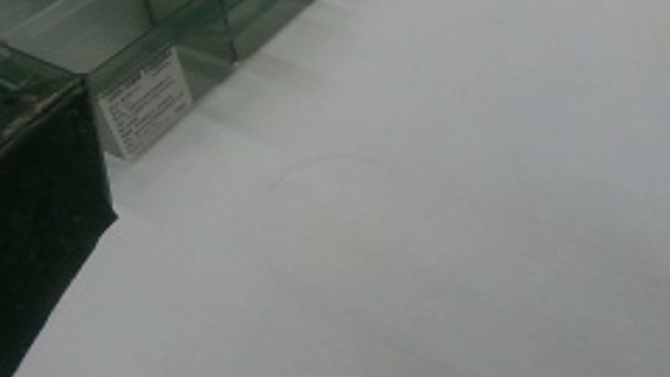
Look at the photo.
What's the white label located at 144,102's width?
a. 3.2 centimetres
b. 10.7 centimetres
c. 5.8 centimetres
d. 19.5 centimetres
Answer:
a
